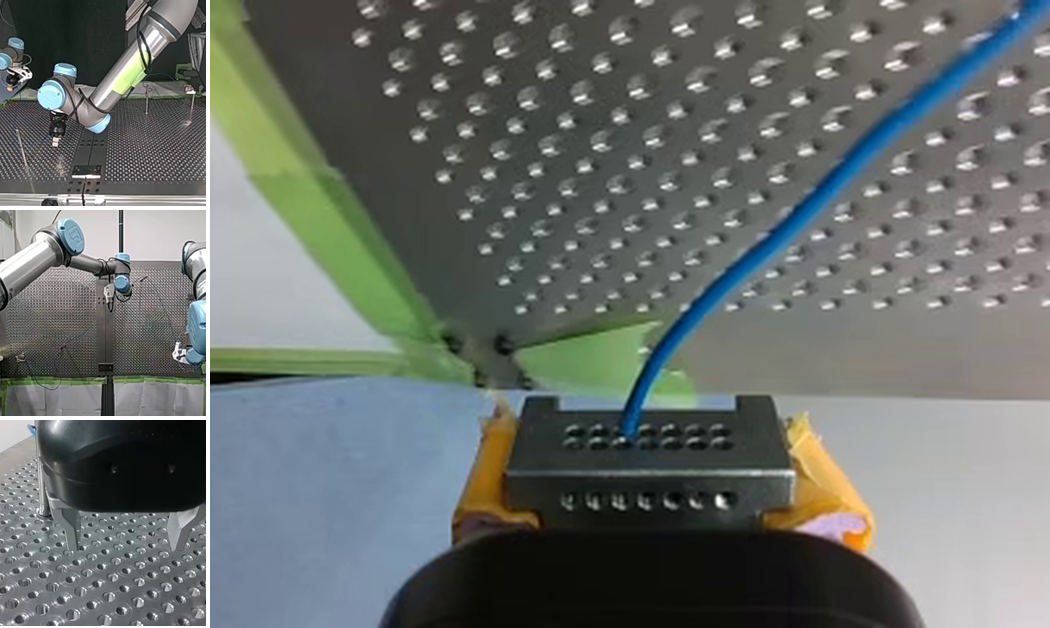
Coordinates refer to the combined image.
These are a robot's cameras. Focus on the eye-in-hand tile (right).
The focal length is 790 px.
dist the surface at (923, 548) to the desk @ (992, 118): 16 inches
distance camera to the desk @ (992, 118): 10 inches
closest between the surface at (733, 170) and the surface at (923, 548): the surface at (733, 170)
range the surface at (550, 186) to the surface at (733, 170): 3 inches
which farther the surface at (311, 115) vs the surface at (311, 435): the surface at (311, 435)
distance the surface at (311, 115) to the surface at (311, 435): 11 inches
